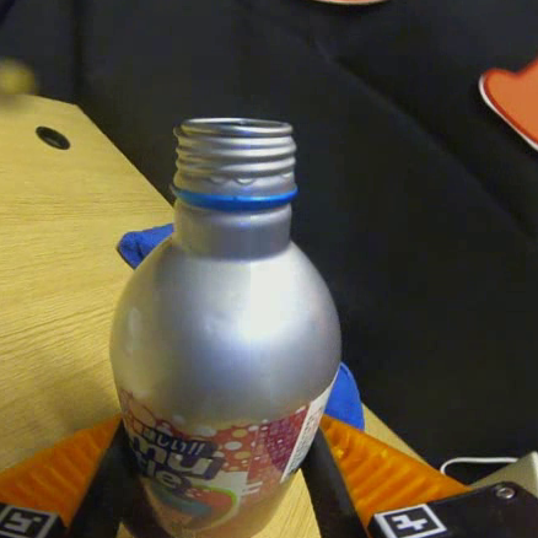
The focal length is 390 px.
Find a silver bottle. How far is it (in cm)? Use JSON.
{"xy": [225, 317], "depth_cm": 7.9}
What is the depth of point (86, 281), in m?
0.270
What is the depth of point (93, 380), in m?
0.205
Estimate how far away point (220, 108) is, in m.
0.419
